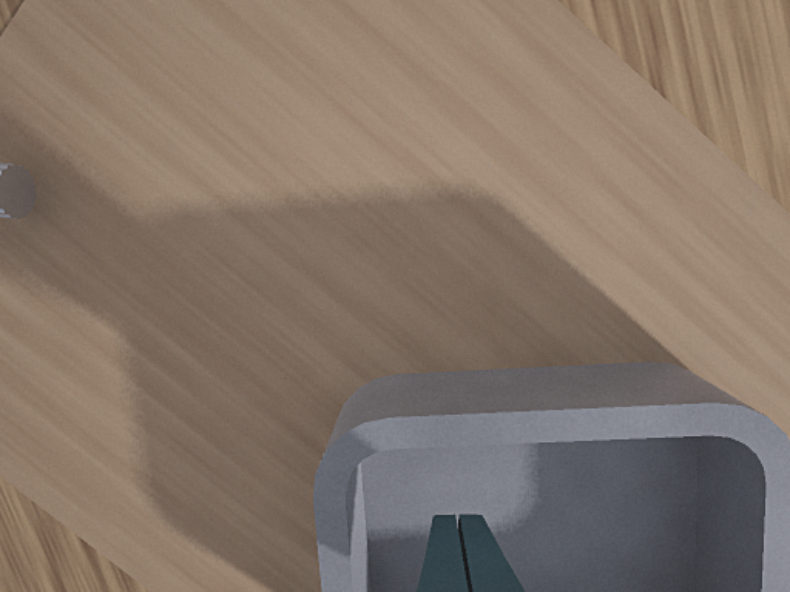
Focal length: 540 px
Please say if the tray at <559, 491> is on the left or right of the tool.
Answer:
right
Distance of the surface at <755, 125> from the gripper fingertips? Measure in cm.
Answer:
12.9 centimetres
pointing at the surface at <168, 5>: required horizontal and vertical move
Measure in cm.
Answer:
7.4 centimetres to the left / 12.3 centimetres up
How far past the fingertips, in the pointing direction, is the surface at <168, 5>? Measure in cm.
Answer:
5.5 centimetres
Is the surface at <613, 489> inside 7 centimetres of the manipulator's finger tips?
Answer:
yes
